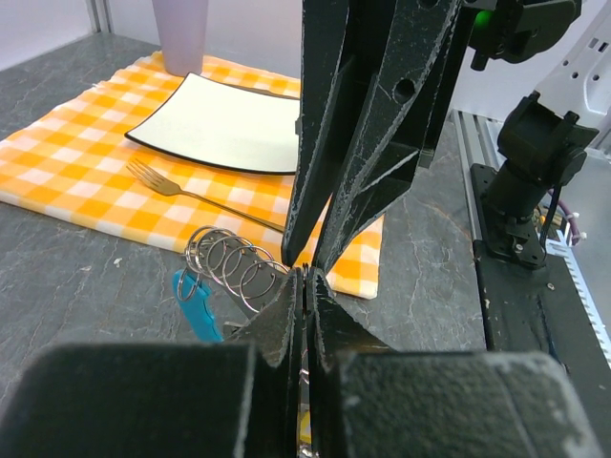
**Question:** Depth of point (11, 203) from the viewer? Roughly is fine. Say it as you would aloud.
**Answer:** Thirty-six centimetres.

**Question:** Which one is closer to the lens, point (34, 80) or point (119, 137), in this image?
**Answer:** Point (119, 137).

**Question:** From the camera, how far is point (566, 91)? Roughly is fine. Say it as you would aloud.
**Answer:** Thirty-eight centimetres.

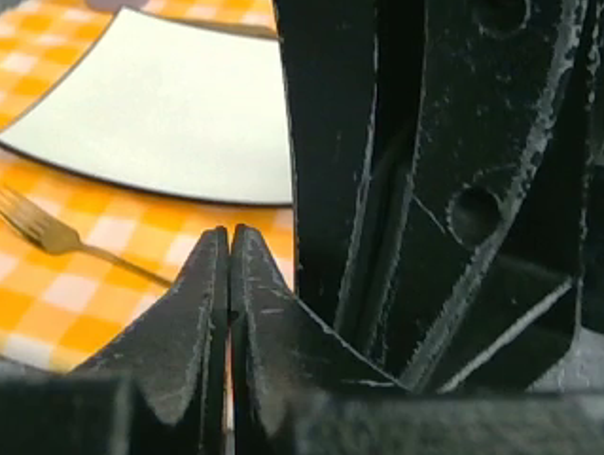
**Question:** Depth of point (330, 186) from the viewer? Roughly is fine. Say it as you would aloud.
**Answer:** Thirteen centimetres.

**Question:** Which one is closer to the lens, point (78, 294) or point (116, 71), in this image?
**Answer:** Point (78, 294).

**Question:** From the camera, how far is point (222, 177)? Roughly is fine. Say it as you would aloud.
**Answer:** Forty-seven centimetres.

